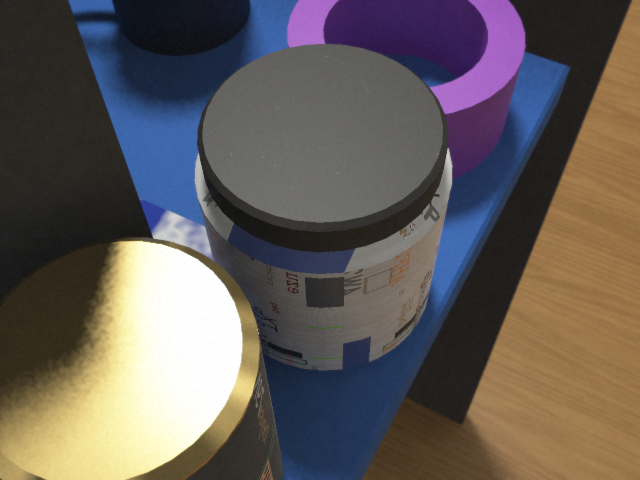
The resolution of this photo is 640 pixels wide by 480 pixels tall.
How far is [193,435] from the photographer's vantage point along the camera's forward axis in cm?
17.1

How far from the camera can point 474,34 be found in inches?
14.20

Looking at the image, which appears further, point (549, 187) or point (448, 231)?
point (549, 187)

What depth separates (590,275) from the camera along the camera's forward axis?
1.273 metres

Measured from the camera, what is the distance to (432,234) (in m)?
0.248

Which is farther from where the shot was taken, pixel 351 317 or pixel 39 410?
pixel 351 317

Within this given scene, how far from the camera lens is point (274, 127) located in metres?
0.241

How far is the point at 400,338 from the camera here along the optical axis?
29.5 cm

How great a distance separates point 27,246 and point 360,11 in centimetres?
22.4

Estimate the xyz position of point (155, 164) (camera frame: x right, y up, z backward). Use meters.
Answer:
(-0.080, 0.037, -0.362)

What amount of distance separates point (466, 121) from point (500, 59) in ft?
0.114

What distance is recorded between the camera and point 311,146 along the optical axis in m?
0.236

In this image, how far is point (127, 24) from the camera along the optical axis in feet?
1.314

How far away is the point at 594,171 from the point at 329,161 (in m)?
1.282

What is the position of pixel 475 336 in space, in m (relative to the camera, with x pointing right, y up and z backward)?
(0.190, -0.118, -0.907)

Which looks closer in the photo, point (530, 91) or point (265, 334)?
point (265, 334)

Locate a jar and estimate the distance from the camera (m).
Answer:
(326, 199), 0.224 m

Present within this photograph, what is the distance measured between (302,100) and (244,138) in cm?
2.5
